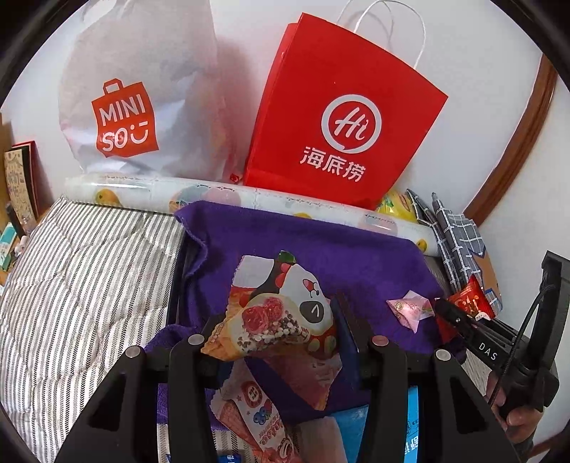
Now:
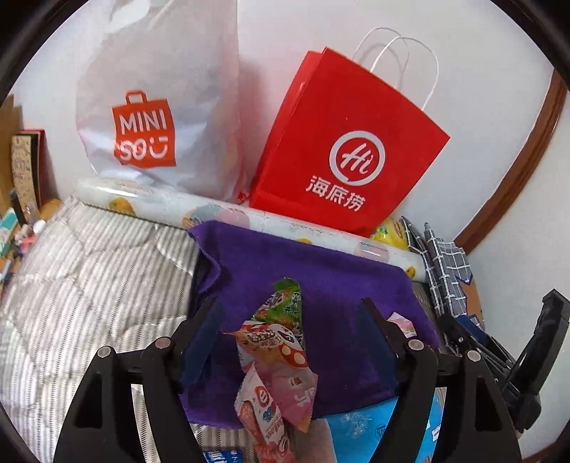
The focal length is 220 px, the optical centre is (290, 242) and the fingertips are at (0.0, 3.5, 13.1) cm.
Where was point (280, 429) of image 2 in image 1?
[279, 432]
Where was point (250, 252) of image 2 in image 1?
[242, 230]
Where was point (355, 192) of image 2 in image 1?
[353, 161]
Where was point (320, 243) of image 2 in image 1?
[319, 217]
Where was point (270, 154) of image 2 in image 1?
[258, 129]
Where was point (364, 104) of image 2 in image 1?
[351, 65]
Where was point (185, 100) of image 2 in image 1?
[161, 81]
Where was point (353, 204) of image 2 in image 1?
[353, 174]
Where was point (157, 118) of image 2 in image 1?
[136, 104]
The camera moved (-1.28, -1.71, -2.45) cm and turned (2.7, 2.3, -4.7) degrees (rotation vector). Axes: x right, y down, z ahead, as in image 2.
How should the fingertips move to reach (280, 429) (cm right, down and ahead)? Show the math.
Match in image 1: (279, 432)
Lens distortion: too large to triangulate
Depth: about 10.2 cm
Right of the camera: about -0.6 cm
Down from the camera: about 11.9 cm
From the fingertips = (right, down, depth) - fingertips = (-0.6, 11.9, 10.2) - (0.0, 3.5, 13.1) = (-0.6, 8.4, -2.9) cm
Between the fingers? no
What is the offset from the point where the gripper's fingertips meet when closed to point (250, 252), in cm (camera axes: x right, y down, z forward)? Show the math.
Match in image 1: (242, 230)
Lens distortion: small
Without the rotation = (242, 230) rotated by (-2.7, -2.3, 4.7) degrees = (234, 236)
Disparity in x = 234 - 250 = -16 px
Pixels from centre = 234 - 290 = -56 px
Depth = (focal length * move right - pixels from centre * move ahead) / disparity = (220 * (-1.28) - (-56) * (-2.45)) / (-16) = (-281.6 - 137.2) / (-16) = -418.8 / (-16) = 26.2 cm
Right of the camera = (x - centre x) * depth / focal length = (250 - 290) * 26.2 / 220 = -4.8 cm
Down from the camera = (y - centre y) * depth / focal length = (252 - 242) * 26.2 / 220 = 1.2 cm
From the fingertips = (right, down, depth) - fingertips = (-4.8, 1.2, 26.2) - (0.0, 3.5, 13.1) = (-4.8, -2.3, 13.1) cm
Between the fingers? no
